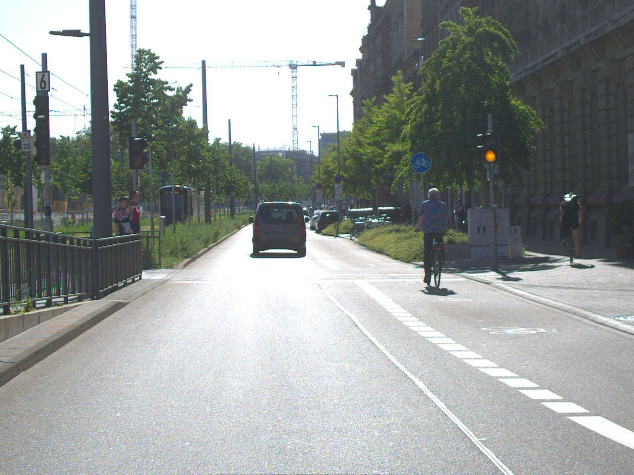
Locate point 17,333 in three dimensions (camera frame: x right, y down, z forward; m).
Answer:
(-3.07, 0.98, 13.86)

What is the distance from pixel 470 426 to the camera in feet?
31.0

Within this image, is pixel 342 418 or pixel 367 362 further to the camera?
pixel 367 362

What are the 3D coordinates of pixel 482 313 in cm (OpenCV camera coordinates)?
(229, 105, 1886)

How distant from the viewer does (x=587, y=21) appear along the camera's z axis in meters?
43.0

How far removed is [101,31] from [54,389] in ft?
46.6

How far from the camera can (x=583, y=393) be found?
36.5ft

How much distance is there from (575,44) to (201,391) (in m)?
35.6

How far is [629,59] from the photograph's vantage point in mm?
39532

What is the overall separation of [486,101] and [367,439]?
31687 millimetres

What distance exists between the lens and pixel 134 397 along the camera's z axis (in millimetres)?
10622

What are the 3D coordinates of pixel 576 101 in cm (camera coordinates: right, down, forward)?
(909, -471, 4768)

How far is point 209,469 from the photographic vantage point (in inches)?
306

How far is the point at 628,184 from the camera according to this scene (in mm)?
40809

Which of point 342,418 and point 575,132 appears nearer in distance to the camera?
point 342,418

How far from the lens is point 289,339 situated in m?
15.2

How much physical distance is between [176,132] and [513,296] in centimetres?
2947

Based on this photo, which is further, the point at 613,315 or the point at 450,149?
the point at 450,149

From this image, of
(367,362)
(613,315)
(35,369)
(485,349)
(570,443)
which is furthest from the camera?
(613,315)

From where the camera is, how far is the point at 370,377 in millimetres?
12006

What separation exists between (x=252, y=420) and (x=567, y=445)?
2.23 m

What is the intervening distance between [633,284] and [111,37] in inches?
404

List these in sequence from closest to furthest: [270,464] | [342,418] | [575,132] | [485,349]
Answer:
[270,464], [342,418], [485,349], [575,132]
